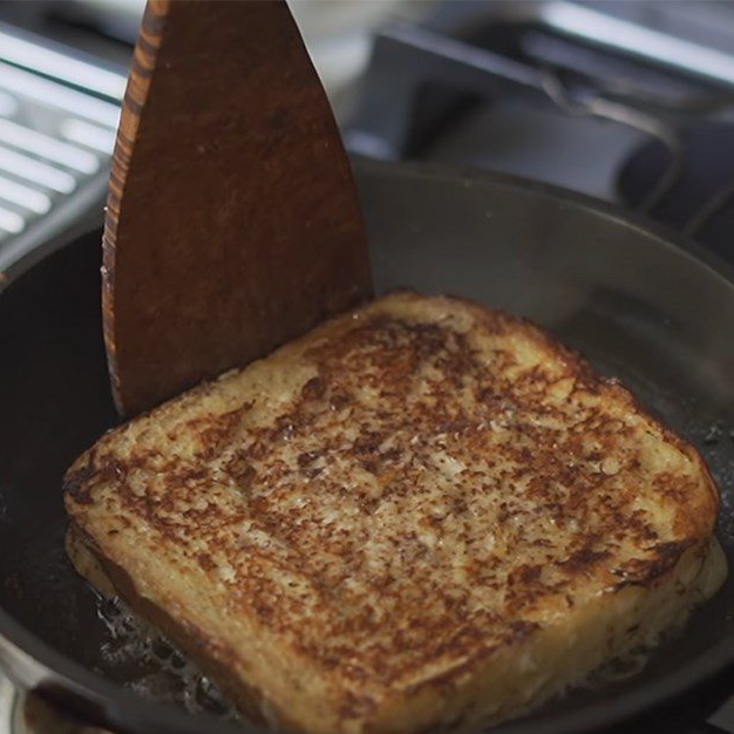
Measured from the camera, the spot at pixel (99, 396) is 550 millimeters away.
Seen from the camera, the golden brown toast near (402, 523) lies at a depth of 490 millimeters.
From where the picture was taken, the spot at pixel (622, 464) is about 505 millimeters away.
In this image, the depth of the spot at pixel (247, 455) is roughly 511 millimeters.
